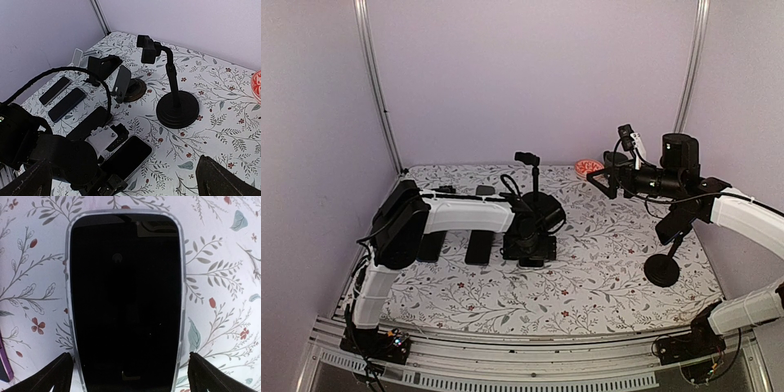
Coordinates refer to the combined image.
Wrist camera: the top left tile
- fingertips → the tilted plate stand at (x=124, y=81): 41 centimetres
